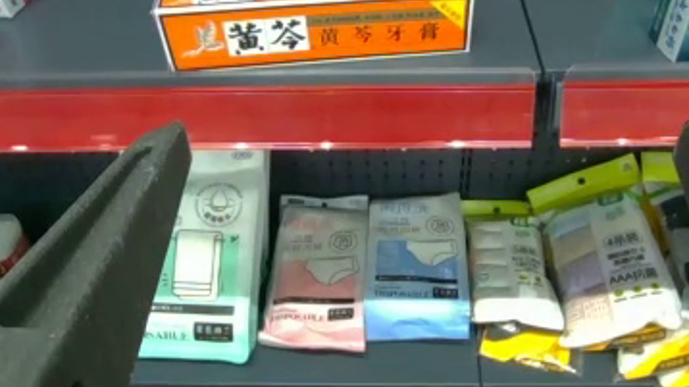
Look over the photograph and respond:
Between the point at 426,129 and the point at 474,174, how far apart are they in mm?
455

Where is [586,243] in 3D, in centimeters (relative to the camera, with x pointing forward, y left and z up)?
(74.5, -28.6, -5.9)

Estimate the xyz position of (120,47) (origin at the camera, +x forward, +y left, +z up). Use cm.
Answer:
(41.6, 14.5, 9.5)

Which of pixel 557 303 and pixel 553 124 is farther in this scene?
pixel 557 303

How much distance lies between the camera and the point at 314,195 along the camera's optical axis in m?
0.847

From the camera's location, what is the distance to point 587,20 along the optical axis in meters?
0.408

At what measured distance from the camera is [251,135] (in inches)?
15.31

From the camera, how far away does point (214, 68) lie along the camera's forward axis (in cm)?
38.9

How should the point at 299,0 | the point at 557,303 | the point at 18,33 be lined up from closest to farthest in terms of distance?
the point at 299,0
the point at 18,33
the point at 557,303

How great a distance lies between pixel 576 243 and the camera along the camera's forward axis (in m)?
0.758

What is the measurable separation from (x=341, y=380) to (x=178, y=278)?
0.698 ft

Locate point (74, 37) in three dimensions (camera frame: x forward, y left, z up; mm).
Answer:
(429, 180, 104)

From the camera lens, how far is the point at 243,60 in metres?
0.385

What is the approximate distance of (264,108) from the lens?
1.253 feet

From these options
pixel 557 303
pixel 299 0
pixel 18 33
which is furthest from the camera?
pixel 557 303

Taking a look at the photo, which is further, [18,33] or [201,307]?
[201,307]

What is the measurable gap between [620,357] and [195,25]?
574 mm

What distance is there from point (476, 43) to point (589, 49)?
69mm

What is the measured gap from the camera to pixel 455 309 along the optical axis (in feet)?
2.322

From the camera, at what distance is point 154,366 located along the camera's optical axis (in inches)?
28.72

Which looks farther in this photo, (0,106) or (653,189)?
(653,189)

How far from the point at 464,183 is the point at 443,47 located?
1.514 feet

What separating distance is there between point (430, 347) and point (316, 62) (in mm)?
431
